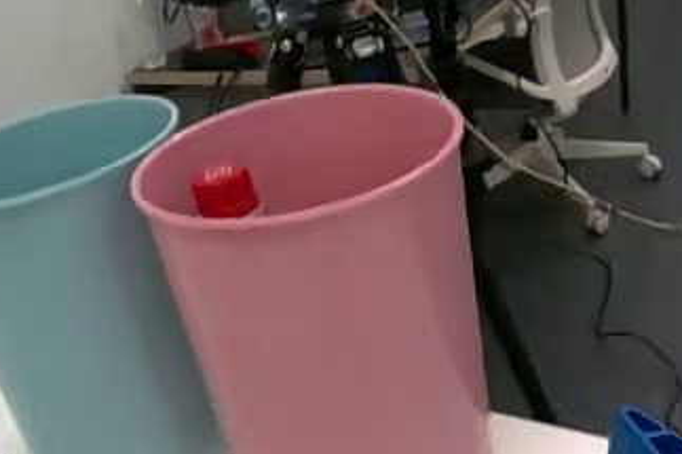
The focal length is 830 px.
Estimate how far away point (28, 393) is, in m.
0.487
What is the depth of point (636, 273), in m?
2.098
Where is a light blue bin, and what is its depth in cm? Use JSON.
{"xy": [45, 246], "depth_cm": 43.5}
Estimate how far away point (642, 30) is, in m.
3.833
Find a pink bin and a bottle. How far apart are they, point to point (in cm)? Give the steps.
Pink bin: at (345, 362), depth ~ 37.1 cm
Bottle: at (220, 188), depth ~ 40.7 cm
Offset in the image plane ~ 9.8 cm
Depth offset = 40.7 - 37.1 = 3.6 cm
Straight-line distance = sqrt(offset in the image plane**2 + depth offset**2) = sqrt(9.8**2 + 3.6**2) = 10.4 cm
